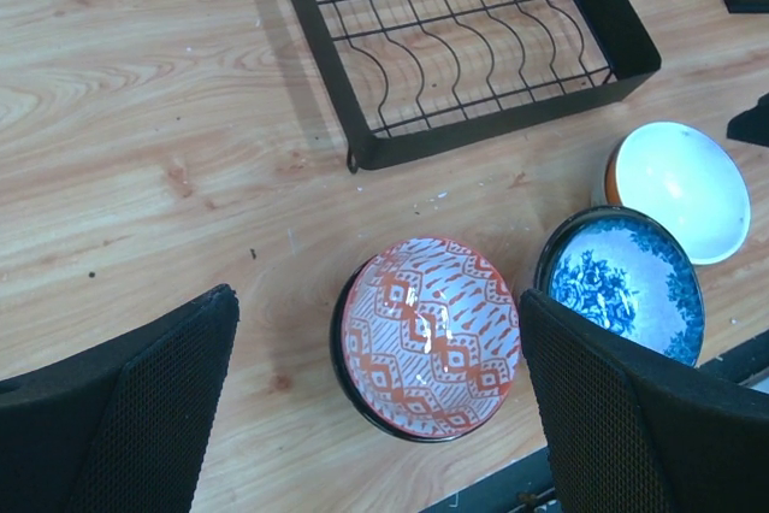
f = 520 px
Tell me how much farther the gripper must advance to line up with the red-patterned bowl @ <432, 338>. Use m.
The red-patterned bowl @ <432, 338> is 0.090 metres ahead.
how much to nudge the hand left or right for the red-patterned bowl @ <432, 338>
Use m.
Roughly 0.036 metres to the right.
